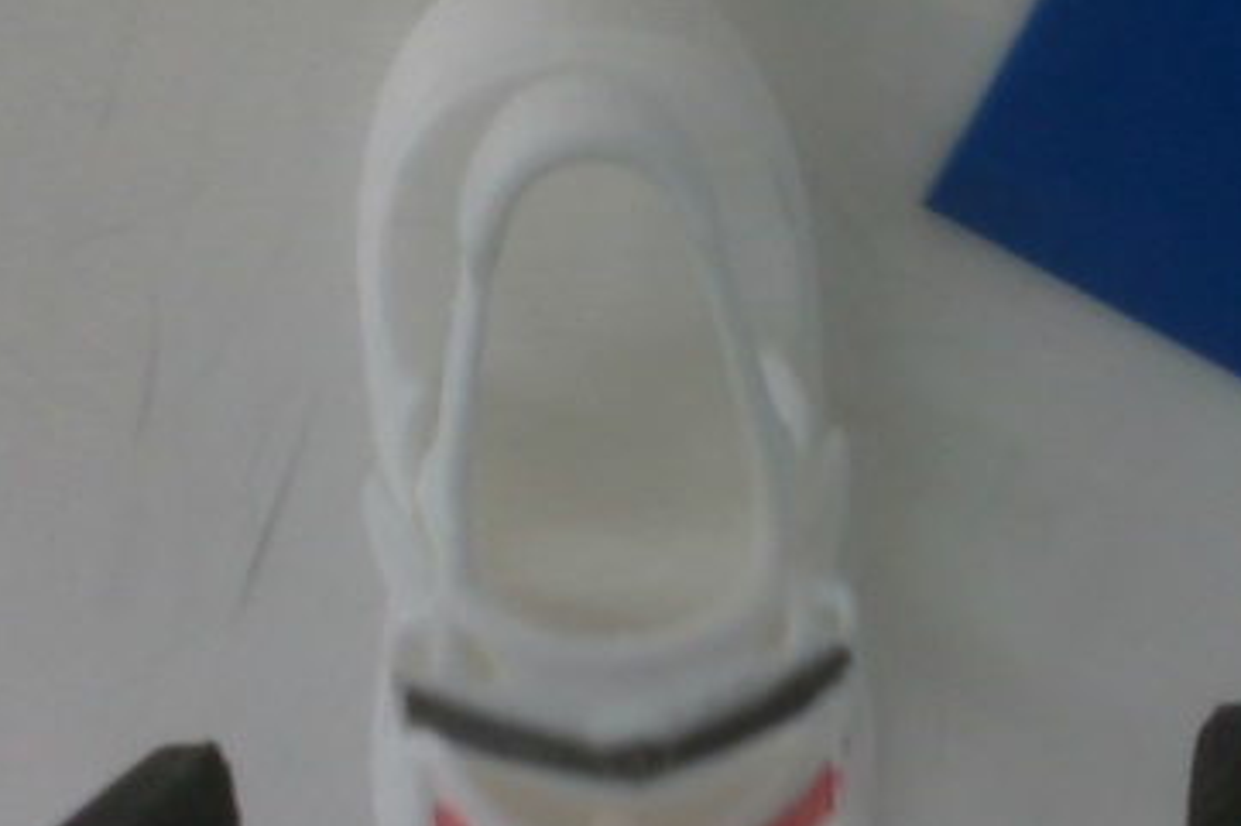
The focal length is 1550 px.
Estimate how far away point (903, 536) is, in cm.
18.9
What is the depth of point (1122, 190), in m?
0.181
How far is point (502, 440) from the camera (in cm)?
17.9
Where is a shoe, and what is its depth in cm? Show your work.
Location: (622, 718)
Opposite edges: (367, 499), (839, 486)
Size in pixels = √((839 - 367)² + (499 - 486)²) = 472 px
Actual size ≈ 5.4 cm
Depth = focal length · actual size / size in pixels = 1550 · 5.4 / 472 = 17.7 cm
